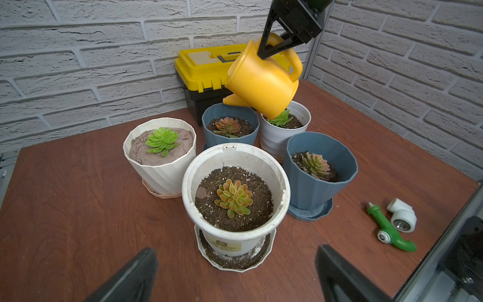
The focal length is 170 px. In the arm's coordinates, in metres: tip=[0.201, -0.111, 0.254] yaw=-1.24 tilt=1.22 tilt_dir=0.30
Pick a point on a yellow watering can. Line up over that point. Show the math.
Yellow watering can: at (260, 81)
Spot straight below the gripper: (225, 299)
Gap right in the image ≈ 0.046 m
Gap up in the image ≈ 0.278 m
Image right, in the arm's axes = (cos(yaw), sin(yaw)) = (cos(-1.24), sin(-1.24)) = (0.325, -0.946)
Image up, in the arm's axes = (-sin(yaw), cos(yaw)) = (0.946, 0.325)
Move = gap right × image right + gap up × image up = 0.046 × (0.325, -0.946) + 0.278 × (0.946, 0.325) = (0.278, 0.047) m
Target = tip + move = (0.201, -0.111) + (0.278, 0.047) = (0.479, -0.064) m
Length of the move = √(0.278² + 0.047²) = 0.282 m
Lined up to begin with (within 0.02 m)? 0.282 ≥ 0.02, so no
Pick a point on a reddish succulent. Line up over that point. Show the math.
Reddish succulent: at (227, 126)
Spot straight below the gripper: (225, 299)
Gap right in the image ≈ -0.014 m
Gap up in the image ≈ 0.301 m
Image right, in the arm's axes = (cos(yaw), sin(yaw)) = (cos(-1.24), sin(-1.24)) = (0.325, -0.946)
Image up, in the arm's axes = (-sin(yaw), cos(yaw)) = (0.946, 0.325)
Move = gap right × image right + gap up × image up = -0.014 × (0.325, -0.946) + 0.301 × (0.946, 0.325) = (0.280, 0.111) m
Target = tip + move = (0.201, -0.111) + (0.280, 0.111) = (0.481, 0.000) m
Length of the move = √(0.280² + 0.111²) = 0.301 m
Lined up to begin with (within 0.02 m)? 0.301 ≥ 0.02, so no
